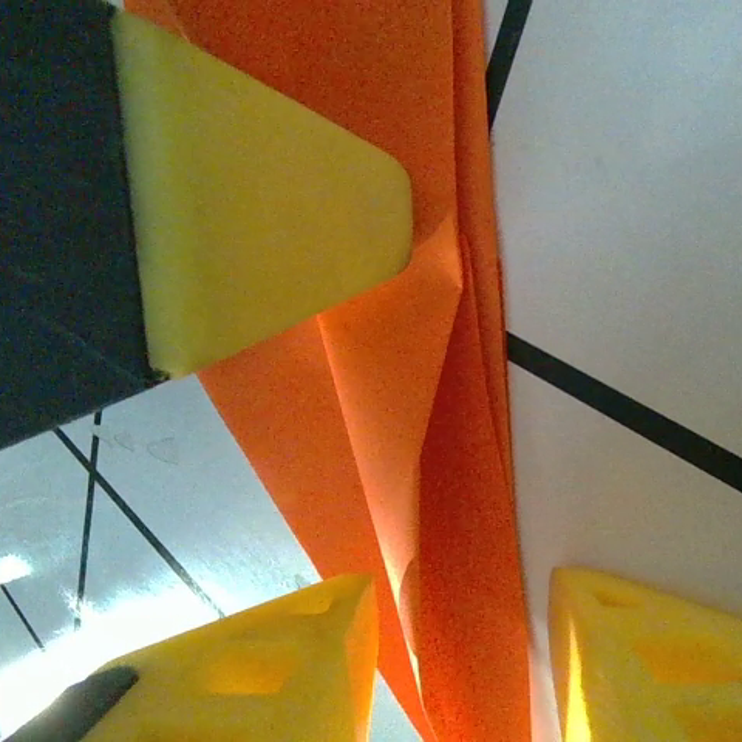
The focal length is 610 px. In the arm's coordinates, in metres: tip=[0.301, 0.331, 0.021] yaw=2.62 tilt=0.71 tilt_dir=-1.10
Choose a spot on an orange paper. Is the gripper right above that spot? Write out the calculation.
Orange paper: pixel (365, 416)
Where the gripper would land: (488, 584)
Error right in the picture ≈ -0.022 m
Error up in the picture ≈ 0.026 m
Picture right, in the arm's axes = (cos(yaw), sin(yaw)) = (cos(2.62), sin(2.62)) = (-0.867, 0.498)
Picture up, in the arm's axes = (-sin(yaw), cos(yaw)) = (-0.498, -0.867)
Move = error right * picture right + error up * picture up = -0.022 * (-0.867, 0.498) + 0.026 * (-0.498, -0.867) = (0.006, -0.033) m
Goal = tip + move = (0.301, 0.331) + (0.006, -0.033) = (0.307, 0.298) m
Distance to move = sqrt(0.006^2 + (-0.033)^2) = 0.034 m
Lined up (within 0.02 m)? 0.034 >= 0.02, so no
